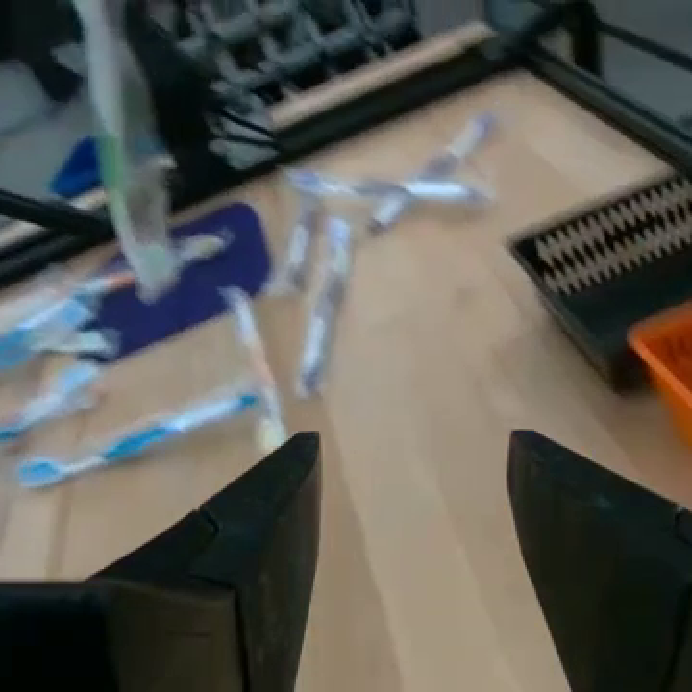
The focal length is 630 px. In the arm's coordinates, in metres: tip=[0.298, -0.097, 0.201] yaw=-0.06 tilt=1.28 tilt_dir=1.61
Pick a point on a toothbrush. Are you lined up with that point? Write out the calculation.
Toothbrush: pixel (45, 471)
Where the gripper would land if it went straight down: below the picture
Offset right in the picture ≈ -0.303 m
Offset up in the picture ≈ 0.222 m
Picture right, in the arm's axes = (cos(yaw), sin(yaw)) = (cos(-0.06), sin(-0.06)) = (0.998, -0.060)
Picture up, in the arm's axes = (-sin(yaw), cos(yaw)) = (0.060, 0.998)
Move = offset right × picture right + offset up × picture up = -0.303 × (0.998, -0.060) + 0.222 × (0.060, 0.998) = (-0.289, 0.240) m
New position = tip + move = (0.298, -0.097) + (-0.289, 0.240) = (0.009, 0.143) m
Length of the move = √((-0.289)² + 0.240²) = 0.376 m
Lined up (within 0.02 m)? 0.376 ≥ 0.02, so no
